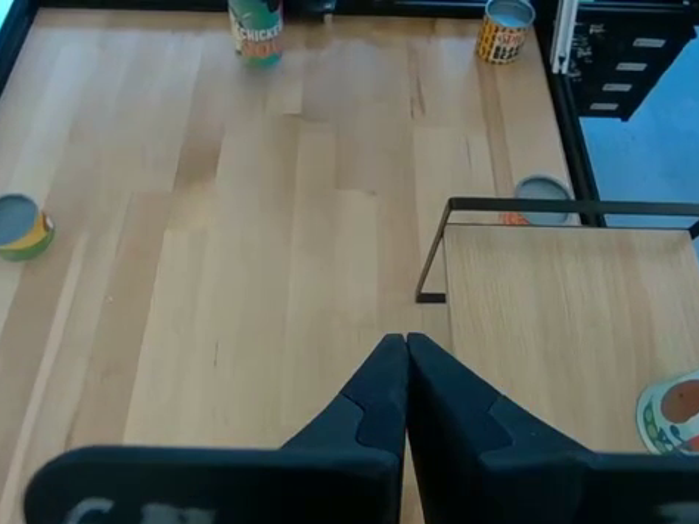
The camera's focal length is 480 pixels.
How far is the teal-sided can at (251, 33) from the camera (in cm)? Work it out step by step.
Physical size ≈ 5.9 cm
Opposite edges: (233, 33), (280, 33)
Size in pixels = 280 − 233 = 47 px
Distance from the camera = focal length × physical size ÷ size in pixels = 480 × 5.9 ÷ 47 = 60.3 cm
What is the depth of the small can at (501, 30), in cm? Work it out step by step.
Physical size ≈ 5.8 cm
Opposite edges: (482, 25), (525, 36)
Size in pixels = √((525 − 482)² + (36 − 25)²) = 44 px
Distance from the camera = focal length × physical size ÷ size in pixels = 480 × 5.8 ÷ 44 = 63.3 cm
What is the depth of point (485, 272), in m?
0.354
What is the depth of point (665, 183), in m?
1.605
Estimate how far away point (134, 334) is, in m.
0.476
